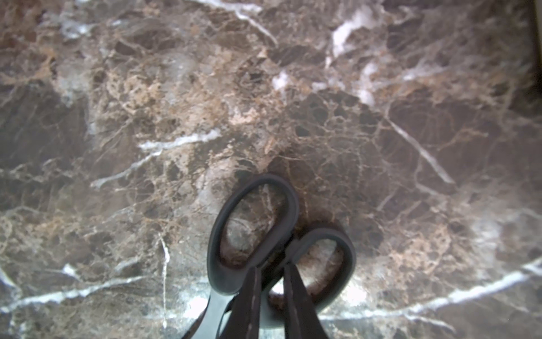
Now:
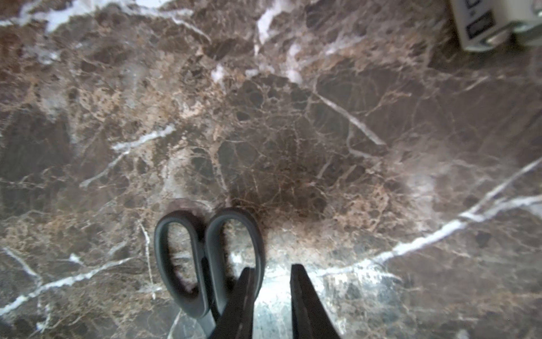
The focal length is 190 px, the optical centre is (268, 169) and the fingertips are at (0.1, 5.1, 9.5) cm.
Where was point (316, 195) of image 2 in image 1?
[373, 229]
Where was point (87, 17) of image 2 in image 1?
out of view
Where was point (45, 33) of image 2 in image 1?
[75, 2]
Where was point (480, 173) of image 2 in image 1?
out of view
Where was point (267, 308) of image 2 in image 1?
out of view
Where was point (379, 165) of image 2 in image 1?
[445, 204]
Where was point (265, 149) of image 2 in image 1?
[323, 171]
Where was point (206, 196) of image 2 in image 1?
[247, 215]
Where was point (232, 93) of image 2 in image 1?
[293, 105]
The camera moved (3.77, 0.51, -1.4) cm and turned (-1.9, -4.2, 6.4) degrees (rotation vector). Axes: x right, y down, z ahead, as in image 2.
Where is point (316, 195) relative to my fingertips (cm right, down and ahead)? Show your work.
In image 1: (373, 229)
Lens distortion: small
Corrected for the turn = (373, 229) rotated by (1.9, 4.2, -6.4) degrees = (397, 211)
Disparity in x = 397 − 316 = 81 px
Pixels from centre = 397 − 268 = 129 px
Depth = (focal length × move right − pixels from centre × move ahead) / disparity = (190 × 3.77 − 129 × (-1.4)) / 81 = (716.3 − (-180.6)) / 81 = 896.9 / 81 = 11.1 cm
Right of the camera = (x − centre x) × depth / focal length = (316 − 268) × 11.1 / 190 = 2.8 cm
Down from the camera = (y − centre y) × depth / focal length = (195 − 169) × 11.1 / 190 = 1.5 cm
From the fingertips = (right, down, depth) − fingertips = (2.8, 1.5, 11.1) − (0.1, 5.1, 9.5) = (2.7, -3.6, 1.6) cm
Between the fingers? no
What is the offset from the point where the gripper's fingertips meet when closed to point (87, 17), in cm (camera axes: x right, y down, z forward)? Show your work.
In image 1: out of view, so can't triangulate
Estimated depth ≈ 11.7 cm
Right of the camera ≈ -11.2 cm
Down from the camera ≈ -8.8 cm
From the fingertips = (right, down, depth) − fingertips = (-11.2, -8.8, 11.7) − (0.1, 5.1, 9.5) = (-11.3, -13.9, 2.2) cm
Between the fingers? no
